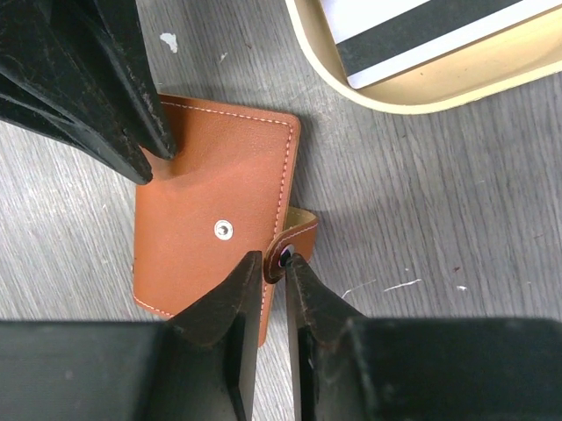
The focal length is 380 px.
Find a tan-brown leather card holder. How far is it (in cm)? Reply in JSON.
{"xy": [214, 214], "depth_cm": 16.7}
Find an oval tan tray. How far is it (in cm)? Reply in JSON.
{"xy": [551, 39], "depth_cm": 12.8}
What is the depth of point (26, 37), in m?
0.089
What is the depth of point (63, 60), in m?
0.100
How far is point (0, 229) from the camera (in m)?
0.229
